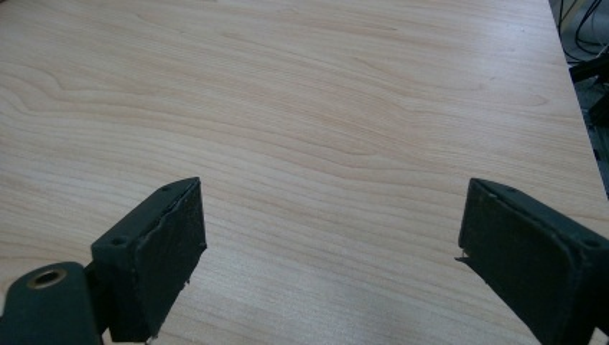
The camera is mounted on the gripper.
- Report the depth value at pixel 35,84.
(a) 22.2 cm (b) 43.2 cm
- a
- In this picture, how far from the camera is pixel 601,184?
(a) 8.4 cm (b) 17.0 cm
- b
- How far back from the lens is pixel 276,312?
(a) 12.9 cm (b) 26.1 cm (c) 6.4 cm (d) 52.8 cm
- a
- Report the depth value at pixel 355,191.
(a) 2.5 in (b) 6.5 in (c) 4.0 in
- b
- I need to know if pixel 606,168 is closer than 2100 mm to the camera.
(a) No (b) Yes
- b
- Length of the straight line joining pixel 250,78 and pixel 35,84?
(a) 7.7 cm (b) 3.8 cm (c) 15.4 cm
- c
